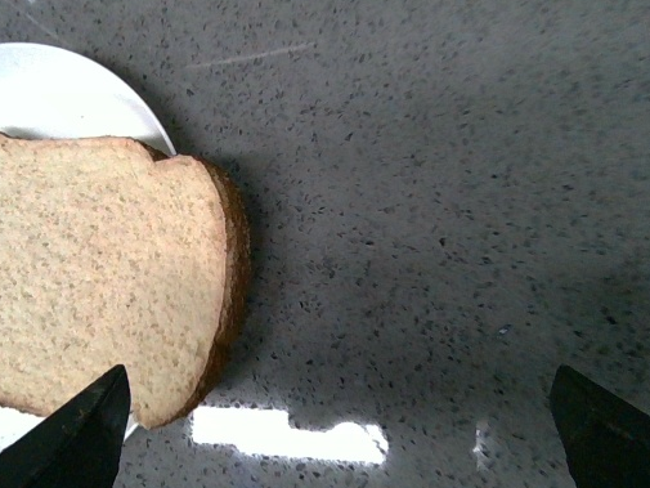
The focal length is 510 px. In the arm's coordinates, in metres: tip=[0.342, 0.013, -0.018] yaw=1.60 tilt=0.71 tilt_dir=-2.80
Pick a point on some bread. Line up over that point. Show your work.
Bread: pixel (98, 251)
Going straight down, the gripper lands at: (372, 362)
Offset right in the picture ≈ -0.096 m
Offset up in the picture ≈ 0.038 m
Picture right, in the arm's axes = (cos(yaw), sin(yaw)) = (cos(1.60), sin(1.60)) = (-0.029, 1.000)
Picture up, in the arm's axes = (-sin(yaw), cos(yaw)) = (-1.000, -0.029)
Move = offset right × picture right + offset up × picture up = -0.096 × (-0.029, 1.000) + 0.038 × (-1.000, -0.029) = (-0.035, -0.097) m
Goal = tip + move = (0.342, 0.013) + (-0.035, -0.097) = (0.307, -0.084) m
Length of the move = √((-0.035)² + (-0.097)²) = 0.103 m
Already lined up (within 0.02 m)? 0.103 ≥ 0.02, so no
